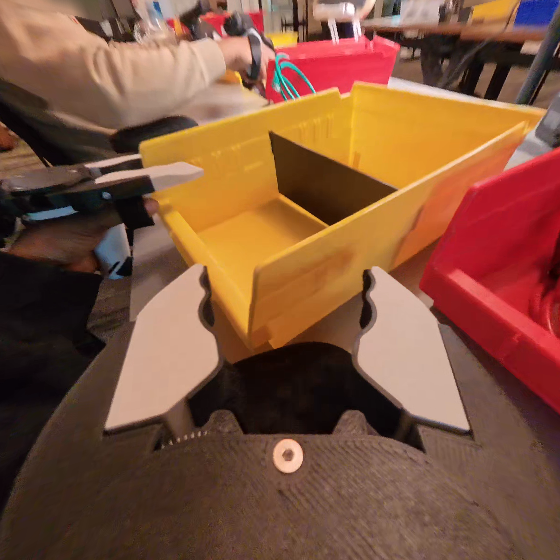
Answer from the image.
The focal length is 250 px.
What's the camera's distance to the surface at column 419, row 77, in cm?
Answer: Estimated at 261.0 cm.
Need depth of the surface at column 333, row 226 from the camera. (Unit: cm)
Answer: Roughly 13.0 cm.
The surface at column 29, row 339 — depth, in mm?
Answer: Estimated at 177 mm.
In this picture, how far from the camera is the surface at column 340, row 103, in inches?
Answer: Roughly 12.5 in.
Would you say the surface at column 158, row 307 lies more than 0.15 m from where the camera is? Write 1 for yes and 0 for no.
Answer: 0
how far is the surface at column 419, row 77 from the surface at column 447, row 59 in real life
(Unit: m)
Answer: Estimated: 0.583 m.
